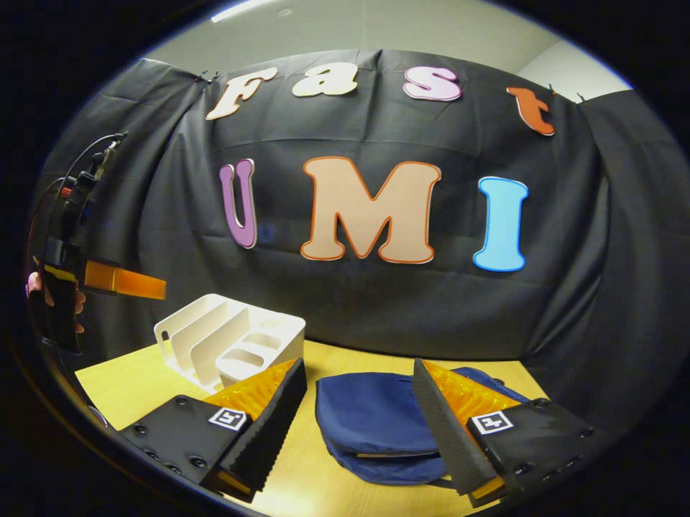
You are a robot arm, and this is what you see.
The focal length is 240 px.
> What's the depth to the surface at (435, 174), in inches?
20.6 inches
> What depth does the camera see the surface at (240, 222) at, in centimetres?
69.3 centimetres
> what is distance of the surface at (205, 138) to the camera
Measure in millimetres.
640 millimetres
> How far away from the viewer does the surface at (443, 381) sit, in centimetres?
10.4 centimetres
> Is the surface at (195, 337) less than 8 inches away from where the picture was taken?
No
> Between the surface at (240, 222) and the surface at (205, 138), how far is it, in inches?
17.3 inches
